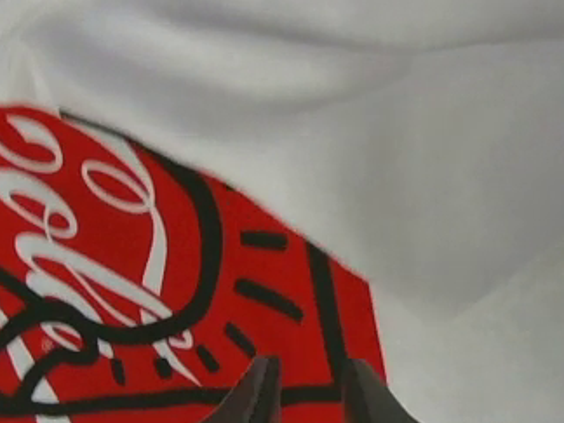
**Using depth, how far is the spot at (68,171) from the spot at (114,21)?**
2.2 in

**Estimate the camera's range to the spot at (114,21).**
8.5 in

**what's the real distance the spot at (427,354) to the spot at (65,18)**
6.0 in

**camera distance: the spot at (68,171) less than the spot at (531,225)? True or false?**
False

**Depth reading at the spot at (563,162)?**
6.9 in

